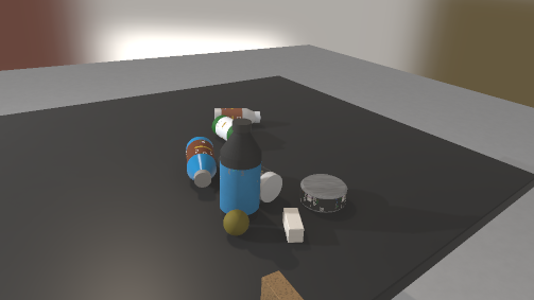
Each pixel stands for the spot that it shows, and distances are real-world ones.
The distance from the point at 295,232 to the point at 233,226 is 10 cm.
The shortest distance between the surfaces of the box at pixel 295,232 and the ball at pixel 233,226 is 6 cm.
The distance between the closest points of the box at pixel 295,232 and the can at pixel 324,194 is 4 cm.
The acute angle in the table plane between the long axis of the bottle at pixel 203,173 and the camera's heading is 12°.
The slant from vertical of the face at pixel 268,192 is 0°.
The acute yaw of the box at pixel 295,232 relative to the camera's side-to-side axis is 84°.
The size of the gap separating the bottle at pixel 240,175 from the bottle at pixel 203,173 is 5 cm.
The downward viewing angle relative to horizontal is 25°.
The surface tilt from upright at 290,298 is 90°.
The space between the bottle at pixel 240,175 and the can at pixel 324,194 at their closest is 8 cm.
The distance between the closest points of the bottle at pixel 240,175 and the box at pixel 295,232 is 4 cm.
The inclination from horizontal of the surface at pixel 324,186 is 0°.
